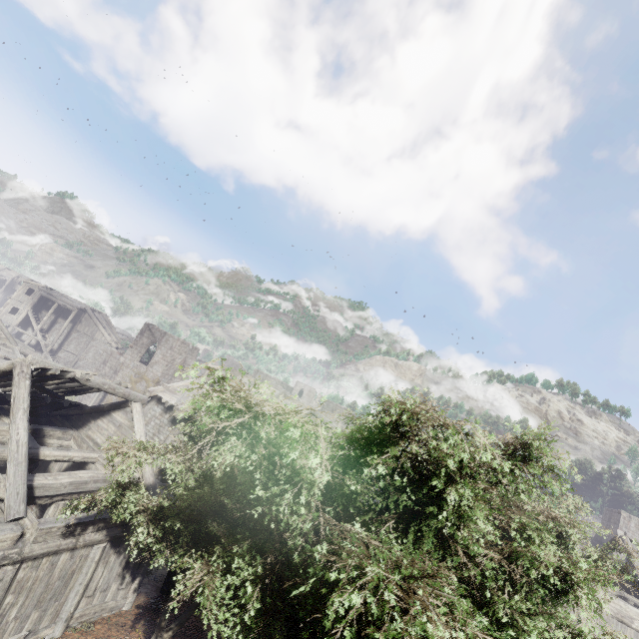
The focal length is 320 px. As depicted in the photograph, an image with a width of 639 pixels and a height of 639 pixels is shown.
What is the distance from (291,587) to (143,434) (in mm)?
11469

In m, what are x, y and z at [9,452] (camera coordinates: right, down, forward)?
(-8.97, 3.86, 9.24)

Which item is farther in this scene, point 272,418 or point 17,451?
point 17,451

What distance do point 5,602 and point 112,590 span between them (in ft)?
11.7

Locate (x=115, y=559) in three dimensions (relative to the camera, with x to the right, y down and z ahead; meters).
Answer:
(-6.84, 8.04, 10.70)

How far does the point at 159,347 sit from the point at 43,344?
1731 centimetres

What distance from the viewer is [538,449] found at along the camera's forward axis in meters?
4.59

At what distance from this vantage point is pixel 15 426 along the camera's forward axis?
9.68 m

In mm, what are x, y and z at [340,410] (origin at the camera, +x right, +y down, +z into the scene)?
(3435, 14619, 51125)

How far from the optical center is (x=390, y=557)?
4.08 metres

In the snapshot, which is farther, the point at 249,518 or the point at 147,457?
the point at 147,457

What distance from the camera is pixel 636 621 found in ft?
46.8

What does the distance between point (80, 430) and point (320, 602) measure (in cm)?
1517

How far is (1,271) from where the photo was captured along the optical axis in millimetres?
64500

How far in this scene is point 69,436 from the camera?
14703 millimetres

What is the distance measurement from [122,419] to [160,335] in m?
23.2

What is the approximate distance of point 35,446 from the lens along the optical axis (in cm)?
1215

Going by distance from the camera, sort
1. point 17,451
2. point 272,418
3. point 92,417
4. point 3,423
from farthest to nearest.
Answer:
1. point 92,417
2. point 3,423
3. point 17,451
4. point 272,418

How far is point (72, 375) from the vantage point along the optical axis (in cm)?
1215

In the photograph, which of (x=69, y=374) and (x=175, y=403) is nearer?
(x=69, y=374)

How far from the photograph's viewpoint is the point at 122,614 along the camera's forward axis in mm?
11227

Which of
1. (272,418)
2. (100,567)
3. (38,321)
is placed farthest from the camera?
(38,321)

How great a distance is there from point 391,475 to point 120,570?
11981mm
